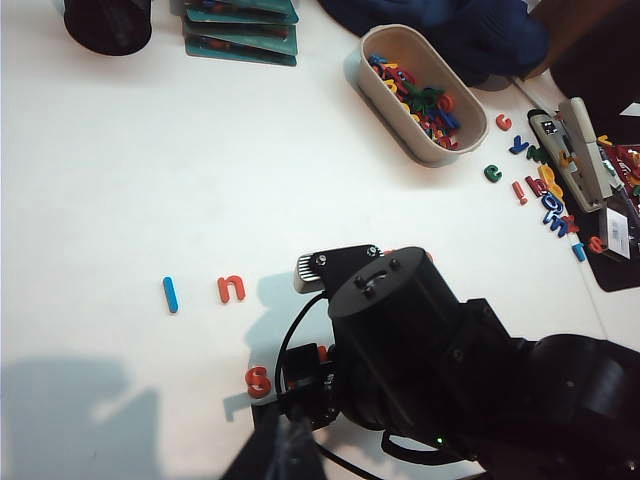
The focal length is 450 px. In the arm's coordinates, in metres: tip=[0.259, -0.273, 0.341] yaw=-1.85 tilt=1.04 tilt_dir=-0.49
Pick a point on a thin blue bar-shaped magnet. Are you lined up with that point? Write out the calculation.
Thin blue bar-shaped magnet: at (167, 282)
Spot straight below the gripper: (179, 467)
Error right in the image: about -0.036 m
Error up in the image: about 0.144 m
Image right, in the arm's axes = (cos(yaw), sin(yaw)) = (cos(-1.85), sin(-1.85)) = (-0.276, -0.961)
Image up, in the arm's axes = (-sin(yaw), cos(yaw)) = (0.961, -0.276)
Move = error right * image right + error up * image up = -0.036 * (-0.276, -0.961) + 0.144 * (0.961, -0.276) = (0.148, -0.005) m
Target = tip + move = (0.259, -0.273) + (0.148, -0.005) = (0.407, -0.278) m
Distance to move = sqrt(0.148^2 + (-0.005)^2) = 0.148 m
Lined up (within 0.02 m)? 0.148 >= 0.02, so no
